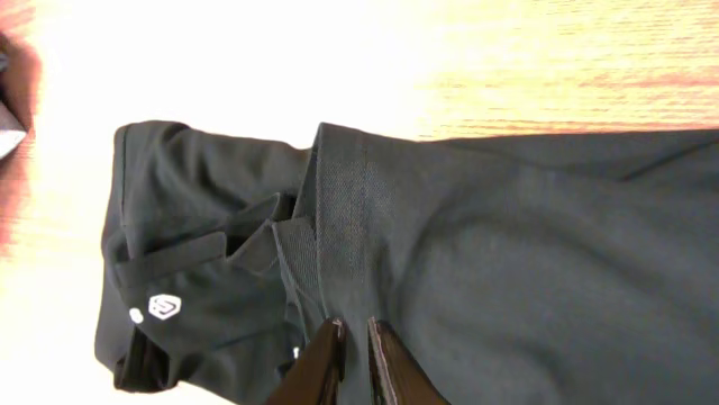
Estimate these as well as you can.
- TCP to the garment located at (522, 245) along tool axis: 3 inches
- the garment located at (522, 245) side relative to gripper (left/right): Right
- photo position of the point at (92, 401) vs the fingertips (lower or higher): Lower
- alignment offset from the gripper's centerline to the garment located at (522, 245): Right by 3 inches and down by 1 inch
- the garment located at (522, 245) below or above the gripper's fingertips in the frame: Above
